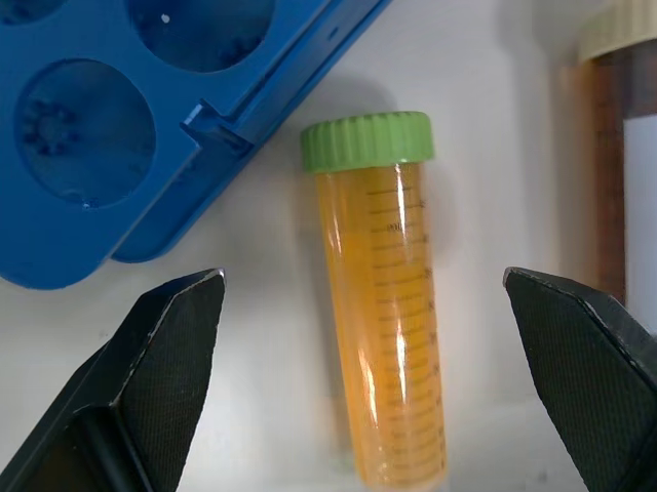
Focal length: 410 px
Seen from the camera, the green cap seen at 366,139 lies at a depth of 10.2 cm.
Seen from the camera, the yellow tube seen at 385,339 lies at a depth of 11.2 cm.
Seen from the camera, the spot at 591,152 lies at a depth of 11.7 cm.
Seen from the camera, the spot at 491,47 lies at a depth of 11.4 cm.
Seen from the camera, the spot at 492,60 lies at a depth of 11.5 cm.
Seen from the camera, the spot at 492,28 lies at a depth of 11.4 cm.
